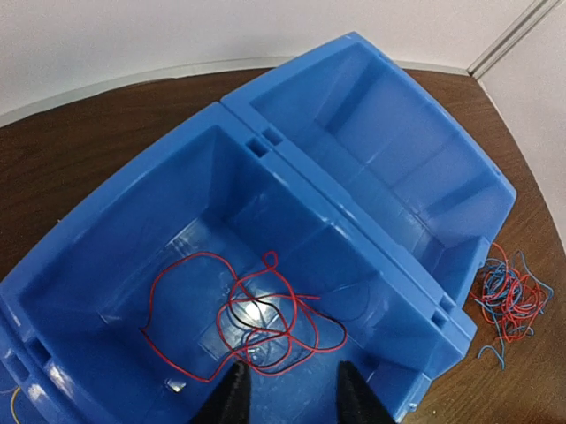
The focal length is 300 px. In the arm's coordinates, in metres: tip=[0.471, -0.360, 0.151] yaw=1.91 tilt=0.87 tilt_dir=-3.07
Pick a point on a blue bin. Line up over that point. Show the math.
Blue bin: at (352, 123)
Going straight down, the gripper lands at: (240, 355)
Offset right in the picture ≈ 0.088 m
Offset up in the picture ≈ 0.210 m
Picture right, in the arm's axes = (cos(yaw), sin(yaw)) = (cos(1.91), sin(1.91)) = (-0.333, 0.943)
Picture up, in the arm's axes = (-sin(yaw), cos(yaw)) = (-0.943, -0.333)
Move = offset right * picture right + offset up * picture up = 0.088 * (-0.333, 0.943) + 0.210 * (-0.943, -0.333) = (-0.227, 0.013) m
Target = tip + move = (0.471, -0.360) + (-0.227, 0.013) = (0.244, -0.347) m
Distance to move = sqrt((-0.227)^2 + 0.013^2) = 0.227 m
Lined up already (within 0.02 m)? 0.227 >= 0.02, so no
